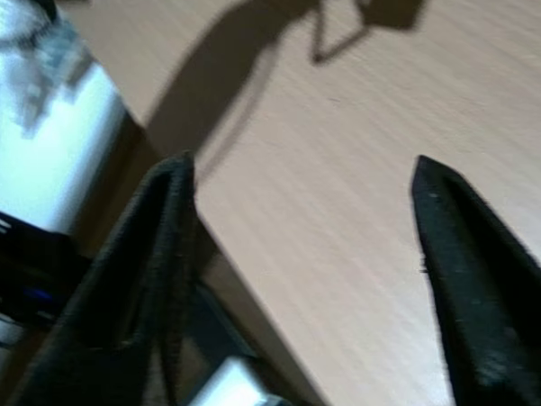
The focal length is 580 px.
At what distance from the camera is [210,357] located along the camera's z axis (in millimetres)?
571

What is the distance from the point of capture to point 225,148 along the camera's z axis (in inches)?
19.02

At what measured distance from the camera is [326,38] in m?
0.426

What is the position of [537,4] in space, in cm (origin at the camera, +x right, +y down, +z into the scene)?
(14.3, -10.6, 31.2)

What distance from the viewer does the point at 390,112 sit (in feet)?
1.222

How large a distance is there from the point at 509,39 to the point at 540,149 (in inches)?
2.62

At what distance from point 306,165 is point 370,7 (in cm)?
11.7

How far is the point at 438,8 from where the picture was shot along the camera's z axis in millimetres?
360

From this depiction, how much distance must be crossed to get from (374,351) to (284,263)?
9.3cm

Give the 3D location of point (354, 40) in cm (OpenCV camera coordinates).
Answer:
(5.8, -11.3, 40.5)

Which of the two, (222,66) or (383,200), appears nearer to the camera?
(383,200)

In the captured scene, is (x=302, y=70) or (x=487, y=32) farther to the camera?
(x=302, y=70)

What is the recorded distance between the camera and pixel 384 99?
0.378m

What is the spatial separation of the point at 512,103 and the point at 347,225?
12.5 centimetres

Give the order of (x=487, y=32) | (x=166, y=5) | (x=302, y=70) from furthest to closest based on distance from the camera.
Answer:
(x=166, y=5) > (x=302, y=70) > (x=487, y=32)

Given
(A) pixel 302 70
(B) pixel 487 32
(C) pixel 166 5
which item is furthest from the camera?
(C) pixel 166 5

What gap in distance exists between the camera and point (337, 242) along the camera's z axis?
1.265 ft

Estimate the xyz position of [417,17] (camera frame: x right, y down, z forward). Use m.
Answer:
(0.093, -0.118, 0.370)

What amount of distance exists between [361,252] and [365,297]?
28 millimetres

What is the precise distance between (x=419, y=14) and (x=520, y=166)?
0.124 meters

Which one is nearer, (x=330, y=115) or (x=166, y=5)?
(x=330, y=115)

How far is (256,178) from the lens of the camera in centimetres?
45.0

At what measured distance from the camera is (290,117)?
437 mm
